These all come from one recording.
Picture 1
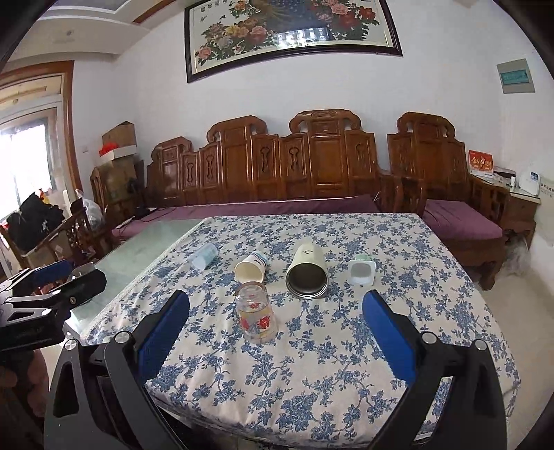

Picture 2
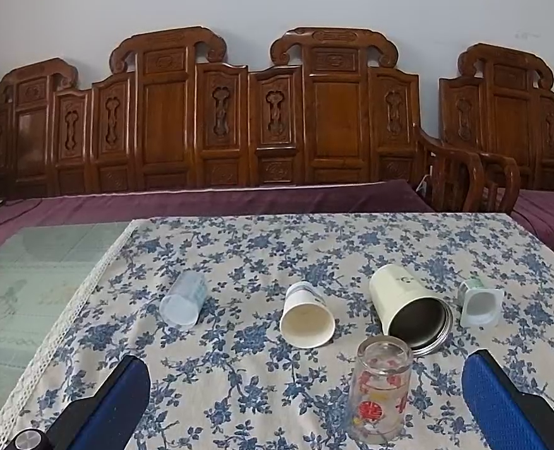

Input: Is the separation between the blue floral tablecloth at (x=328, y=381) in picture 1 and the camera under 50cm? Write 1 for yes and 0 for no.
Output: 1
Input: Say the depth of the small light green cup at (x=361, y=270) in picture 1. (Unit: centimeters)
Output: That's 45.6cm.
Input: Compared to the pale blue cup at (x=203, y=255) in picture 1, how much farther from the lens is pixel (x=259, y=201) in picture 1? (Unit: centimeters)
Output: by 100.7cm
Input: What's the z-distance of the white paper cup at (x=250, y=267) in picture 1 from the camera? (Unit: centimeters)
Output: The camera is 50.1cm from the white paper cup at (x=250, y=267) in picture 1.
